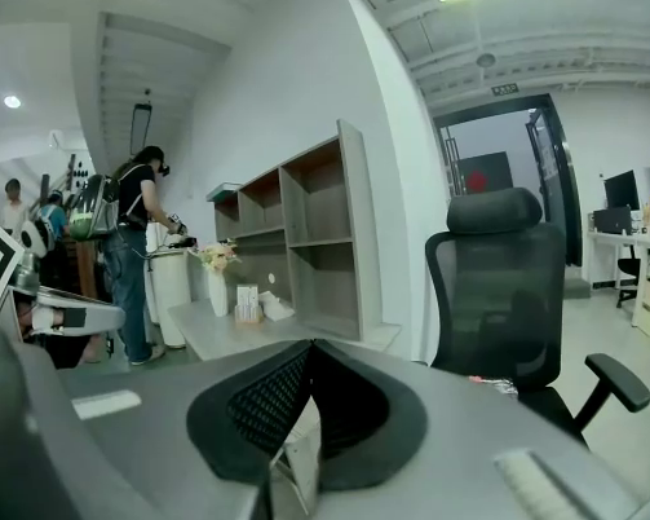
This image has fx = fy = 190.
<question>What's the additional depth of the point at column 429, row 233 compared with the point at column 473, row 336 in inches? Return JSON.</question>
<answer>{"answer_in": 8}</answer>
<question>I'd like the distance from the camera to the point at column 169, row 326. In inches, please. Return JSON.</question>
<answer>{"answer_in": 46}</answer>
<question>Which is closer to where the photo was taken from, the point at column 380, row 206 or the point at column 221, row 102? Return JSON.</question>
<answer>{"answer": "point at column 380, row 206"}</answer>
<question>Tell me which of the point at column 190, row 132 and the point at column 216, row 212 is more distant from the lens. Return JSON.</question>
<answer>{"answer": "point at column 190, row 132"}</answer>
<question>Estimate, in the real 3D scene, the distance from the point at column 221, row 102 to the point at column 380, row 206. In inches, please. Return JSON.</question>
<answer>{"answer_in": 57}</answer>
